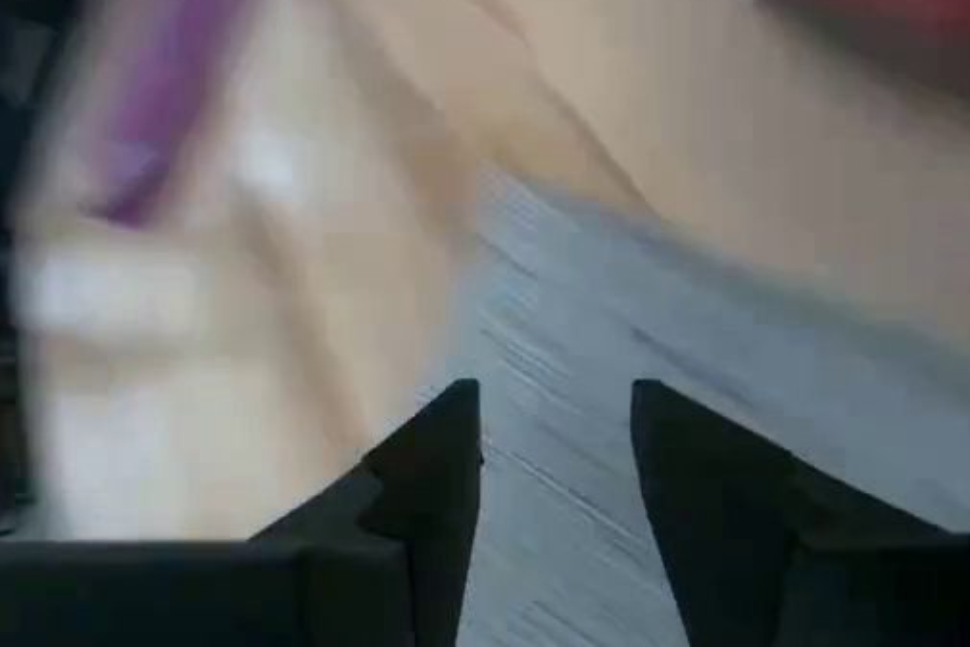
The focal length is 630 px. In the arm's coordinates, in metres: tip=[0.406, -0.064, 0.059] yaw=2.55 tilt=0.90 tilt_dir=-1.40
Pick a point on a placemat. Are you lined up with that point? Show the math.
Placemat: pixel (815, 434)
Where the gripper would land if lowered straight down: (708, 423)
Offset right in the picture ≈ 0.024 m
Offset up in the picture ≈ -0.004 m
Picture right, in the arm's axes = (cos(yaw), sin(yaw)) = (cos(2.55), sin(2.55)) = (-0.830, 0.558)
Picture up, in the arm's axes = (-sin(yaw), cos(yaw)) = (-0.558, -0.830)
Move = offset right × picture right + offset up × picture up = 0.024 × (-0.830, 0.558) + (-0.004) × (-0.558, -0.830) = (-0.018, 0.017) m
Target = tip + move = (0.406, -0.064) + (-0.018, 0.017) = (0.388, -0.047) m
Distance to move = √((-0.018)² + 0.017²) = 0.025 m
Lined up (within 0.02 m)? 0.025 ≥ 0.02, so no
